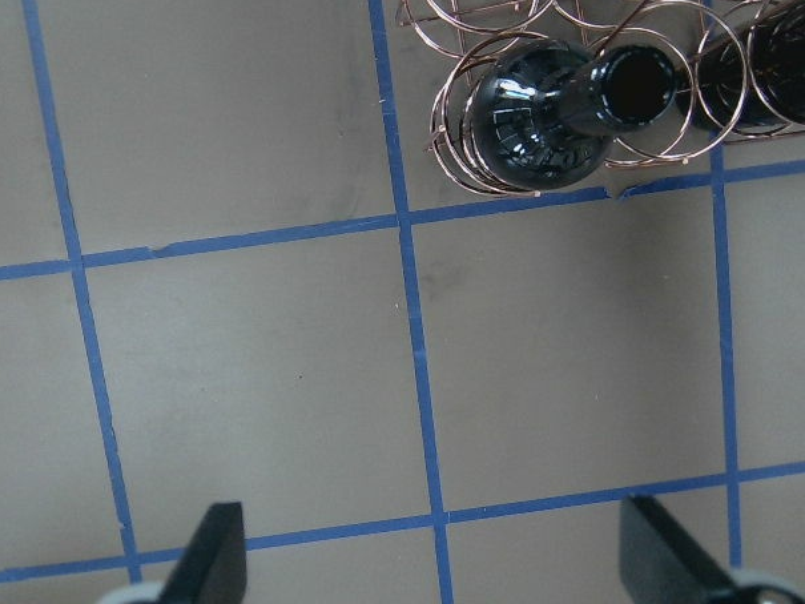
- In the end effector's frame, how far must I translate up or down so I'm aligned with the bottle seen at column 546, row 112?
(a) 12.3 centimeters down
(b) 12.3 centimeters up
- b
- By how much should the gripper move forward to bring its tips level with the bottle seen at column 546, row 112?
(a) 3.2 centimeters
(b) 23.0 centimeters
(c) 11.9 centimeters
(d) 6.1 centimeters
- c
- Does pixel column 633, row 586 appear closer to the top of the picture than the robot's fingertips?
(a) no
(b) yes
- a
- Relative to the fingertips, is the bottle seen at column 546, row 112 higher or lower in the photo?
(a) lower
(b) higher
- b
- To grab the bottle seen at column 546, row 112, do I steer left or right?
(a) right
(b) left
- a
